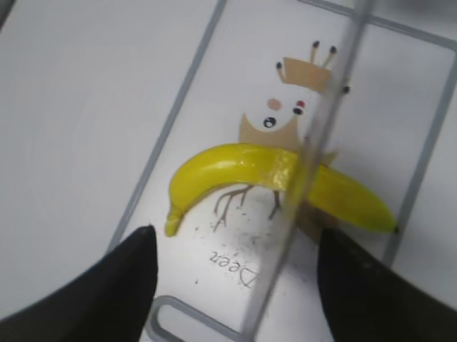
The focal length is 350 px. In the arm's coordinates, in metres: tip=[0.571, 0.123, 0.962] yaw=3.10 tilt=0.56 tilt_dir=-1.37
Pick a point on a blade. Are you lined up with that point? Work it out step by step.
Blade: pixel (314, 142)
Spot straight below the gripper: (264, 239)
Gap right in the image ≈ 0.044 m
Gap up in the image ≈ 0.083 m
Image right, in the arm's axes = (cos(yaw), sin(yaw)) = (cos(3.10), sin(3.10)) = (-0.999, 0.042)
Image up, in the arm's axes = (-sin(yaw), cos(yaw)) = (-0.042, -0.999)
Move = gap right × image right + gap up × image up = 0.044 × (-0.999, 0.042) + 0.083 × (-0.042, -0.999) = (-0.047, -0.081) m
Goal = tip + move = (0.571, 0.123) + (-0.047, -0.081) = (0.524, 0.042) m
Length of the move = √((-0.047)² + (-0.081)²) = 0.094 m
Lined up (within 0.02 m)? 0.094 ≥ 0.02, so no
